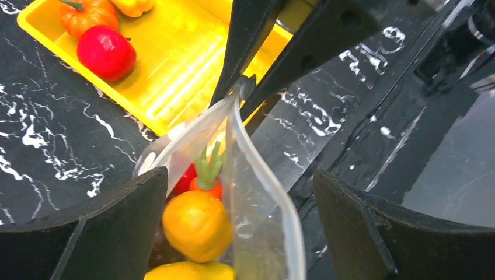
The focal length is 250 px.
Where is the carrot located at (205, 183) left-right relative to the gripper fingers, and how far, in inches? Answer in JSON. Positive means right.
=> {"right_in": -1.4}
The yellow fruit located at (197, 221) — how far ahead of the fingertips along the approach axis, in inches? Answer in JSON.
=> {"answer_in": 0.2}
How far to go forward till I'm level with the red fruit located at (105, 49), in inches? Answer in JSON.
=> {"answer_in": 9.8}
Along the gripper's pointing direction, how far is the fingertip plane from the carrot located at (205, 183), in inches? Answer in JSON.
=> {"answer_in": 1.9}
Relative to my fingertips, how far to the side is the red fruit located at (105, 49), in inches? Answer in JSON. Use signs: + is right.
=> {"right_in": -7.6}
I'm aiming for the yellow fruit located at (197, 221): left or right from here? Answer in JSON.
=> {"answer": "left"}
